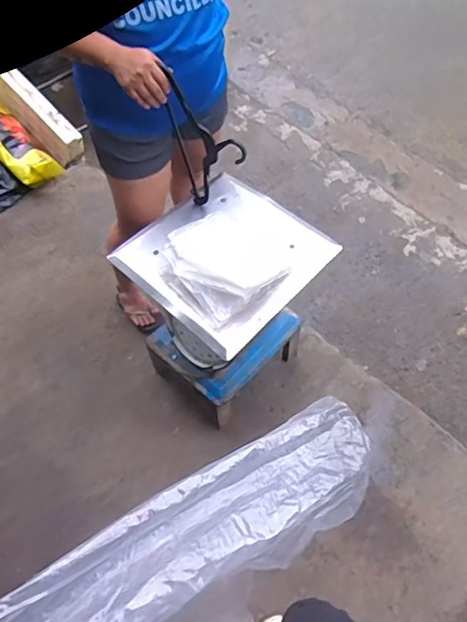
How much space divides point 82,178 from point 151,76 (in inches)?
42.08

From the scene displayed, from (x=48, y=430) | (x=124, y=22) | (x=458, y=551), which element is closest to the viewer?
(x=124, y=22)

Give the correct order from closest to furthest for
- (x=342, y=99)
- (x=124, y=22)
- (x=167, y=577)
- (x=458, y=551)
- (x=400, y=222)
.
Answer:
(x=167, y=577) < (x=124, y=22) < (x=458, y=551) < (x=400, y=222) < (x=342, y=99)

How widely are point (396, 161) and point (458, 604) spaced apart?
1755mm

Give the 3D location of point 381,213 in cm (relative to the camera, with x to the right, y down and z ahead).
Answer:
(60.9, -39.9, 204.8)

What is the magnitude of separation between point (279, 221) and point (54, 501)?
0.93m

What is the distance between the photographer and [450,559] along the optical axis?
1.24 m

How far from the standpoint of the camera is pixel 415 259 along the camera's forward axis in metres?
1.92

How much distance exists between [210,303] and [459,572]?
0.92 meters

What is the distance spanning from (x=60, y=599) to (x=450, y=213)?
2085 millimetres

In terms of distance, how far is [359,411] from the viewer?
143.4 centimetres

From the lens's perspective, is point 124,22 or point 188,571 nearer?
point 188,571

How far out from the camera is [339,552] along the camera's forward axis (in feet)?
4.18

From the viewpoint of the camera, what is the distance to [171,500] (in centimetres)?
45.2

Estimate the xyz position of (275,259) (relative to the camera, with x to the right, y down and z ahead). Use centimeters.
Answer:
(9.4, -11.4, 110.6)

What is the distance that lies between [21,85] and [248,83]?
113.8 centimetres

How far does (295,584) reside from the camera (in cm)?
124.8

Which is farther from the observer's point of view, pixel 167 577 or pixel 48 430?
pixel 48 430

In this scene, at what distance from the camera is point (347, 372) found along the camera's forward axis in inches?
58.10

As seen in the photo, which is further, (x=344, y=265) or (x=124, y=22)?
(x=344, y=265)

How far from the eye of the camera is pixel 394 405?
1417 millimetres

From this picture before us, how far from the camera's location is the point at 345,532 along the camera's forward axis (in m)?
1.29

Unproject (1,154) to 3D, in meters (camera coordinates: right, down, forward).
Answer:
(-0.858, -0.581, 1.849)
